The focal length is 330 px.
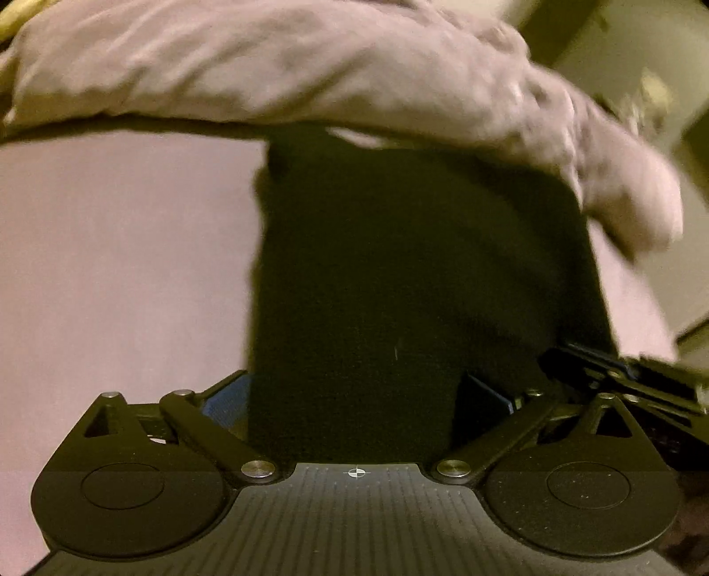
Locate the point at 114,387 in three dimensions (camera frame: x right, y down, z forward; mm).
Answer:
(-136, 52, 144)

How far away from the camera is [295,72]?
260 millimetres

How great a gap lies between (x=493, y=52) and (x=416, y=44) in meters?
0.14

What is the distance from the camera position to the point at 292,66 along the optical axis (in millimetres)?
256

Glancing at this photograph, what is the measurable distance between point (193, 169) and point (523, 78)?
43.5cm

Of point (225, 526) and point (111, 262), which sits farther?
point (111, 262)

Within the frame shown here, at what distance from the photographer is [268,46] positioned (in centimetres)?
24.0

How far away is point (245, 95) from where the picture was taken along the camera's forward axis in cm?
25.6

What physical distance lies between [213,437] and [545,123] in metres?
0.53

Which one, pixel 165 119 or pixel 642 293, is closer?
pixel 165 119

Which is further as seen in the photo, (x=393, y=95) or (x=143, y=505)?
(x=393, y=95)

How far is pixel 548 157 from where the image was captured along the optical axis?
0.41 metres

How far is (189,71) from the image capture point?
0.715 feet

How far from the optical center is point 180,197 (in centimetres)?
22.4

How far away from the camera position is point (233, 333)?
0.625 ft

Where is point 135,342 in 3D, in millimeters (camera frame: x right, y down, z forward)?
(-129, 28, 162)

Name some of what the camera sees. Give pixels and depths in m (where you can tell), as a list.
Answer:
- purple bed sheet (119, 265): 0.179 m
- black garment (421, 275)

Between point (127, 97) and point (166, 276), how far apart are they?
189mm
